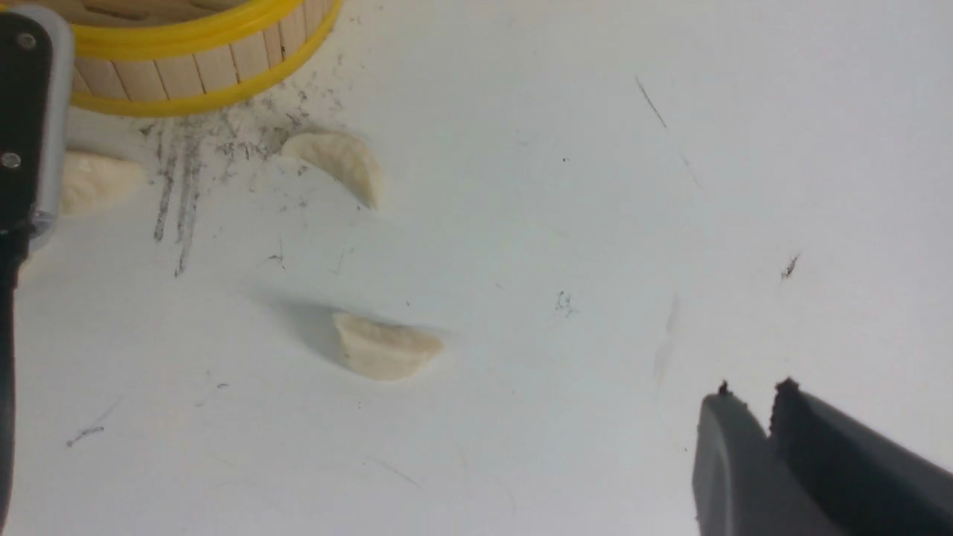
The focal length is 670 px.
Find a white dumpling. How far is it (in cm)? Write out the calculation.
Pixel: (385, 351)
Edge pixels: (376, 380), (389, 325)
Span in the image = √((389 − 376)² + (380 − 325)²) = 57 px
Real span ≈ 2.9 cm
Distance = focal length × real span / span in the image = 670 × 2.9 / 57 = 34.1 cm
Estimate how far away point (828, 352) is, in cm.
41.8
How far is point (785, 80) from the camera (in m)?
0.477
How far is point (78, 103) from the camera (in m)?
0.361
